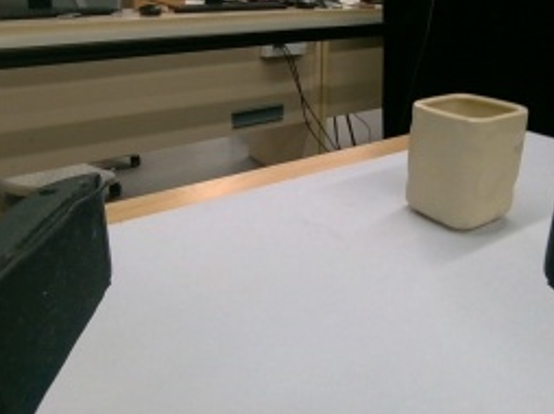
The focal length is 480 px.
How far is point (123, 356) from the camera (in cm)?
29.4
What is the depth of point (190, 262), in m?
0.394
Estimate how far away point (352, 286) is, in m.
0.358
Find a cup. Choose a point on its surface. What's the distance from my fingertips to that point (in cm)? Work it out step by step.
Where the fingertips would meet: pixel (315, 194), depth ≈ 11.4 cm
Cup: pixel (470, 125), depth ≈ 39.1 cm
Ahead = object depth − fingertip depth = 39.1 − 11.4 = 27.7 cm
Right of the fingertips ≈ 15.1 cm
Down from the fingertips ≈ -3.9 cm
Distance = √(ahead² + right² + down²) = √(27.7² + 15.1² + (-3.9)²) = 31.8 cm
